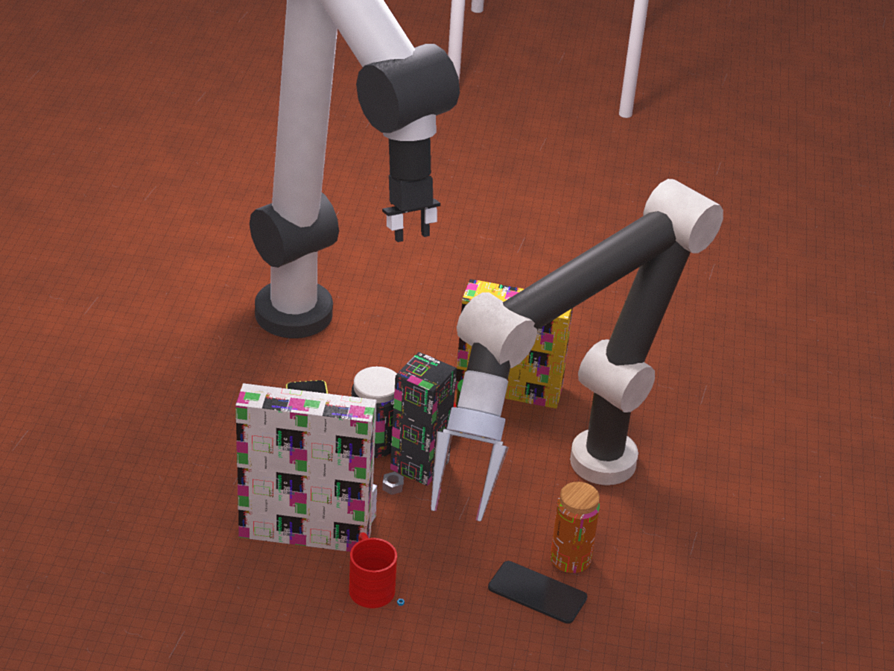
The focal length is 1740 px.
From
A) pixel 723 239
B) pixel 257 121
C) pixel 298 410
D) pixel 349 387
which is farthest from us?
pixel 257 121

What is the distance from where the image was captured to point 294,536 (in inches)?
106.21

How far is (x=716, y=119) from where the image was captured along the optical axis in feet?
12.37

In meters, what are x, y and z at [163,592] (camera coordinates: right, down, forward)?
(-0.426, 0.386, 2.617)

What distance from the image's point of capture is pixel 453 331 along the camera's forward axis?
3.15 metres

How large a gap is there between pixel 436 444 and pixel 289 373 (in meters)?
0.49

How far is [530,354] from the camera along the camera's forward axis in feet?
9.63

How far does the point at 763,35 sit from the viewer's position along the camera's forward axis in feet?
13.37

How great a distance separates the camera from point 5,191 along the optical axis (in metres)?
3.40

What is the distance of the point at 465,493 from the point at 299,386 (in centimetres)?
37.1

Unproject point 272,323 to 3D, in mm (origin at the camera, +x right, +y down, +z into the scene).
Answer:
(-310, -20, 3089)

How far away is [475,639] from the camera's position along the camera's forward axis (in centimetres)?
258.1

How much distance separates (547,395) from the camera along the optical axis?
298.2cm

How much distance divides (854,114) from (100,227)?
1655mm

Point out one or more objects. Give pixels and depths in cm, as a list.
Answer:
- mug [372,572]: 256.8 cm
- box [304,467]: 260.3 cm

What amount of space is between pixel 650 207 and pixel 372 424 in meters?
0.54

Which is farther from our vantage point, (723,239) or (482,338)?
(723,239)

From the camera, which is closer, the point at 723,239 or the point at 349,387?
the point at 349,387
